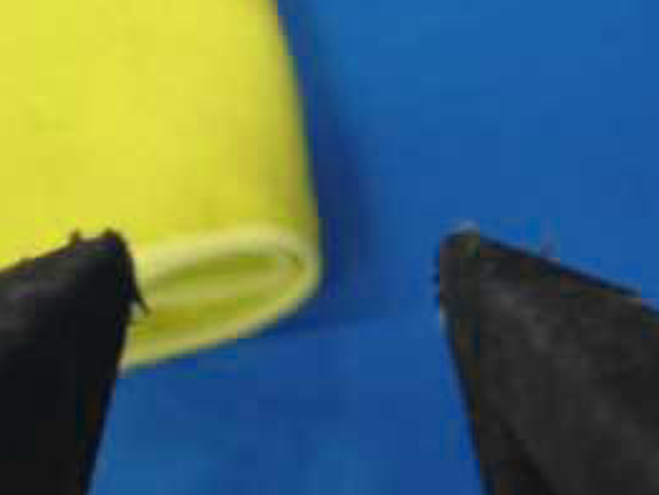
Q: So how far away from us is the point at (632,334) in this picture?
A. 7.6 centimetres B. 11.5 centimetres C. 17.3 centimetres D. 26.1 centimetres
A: B.
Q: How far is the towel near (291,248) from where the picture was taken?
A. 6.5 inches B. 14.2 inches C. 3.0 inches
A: B.
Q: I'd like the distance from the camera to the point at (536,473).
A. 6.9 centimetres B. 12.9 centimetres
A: B.
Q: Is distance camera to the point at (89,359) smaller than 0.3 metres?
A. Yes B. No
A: A.
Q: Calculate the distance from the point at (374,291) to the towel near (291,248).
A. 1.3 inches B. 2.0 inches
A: A.
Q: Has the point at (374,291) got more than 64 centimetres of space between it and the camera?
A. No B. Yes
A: A.
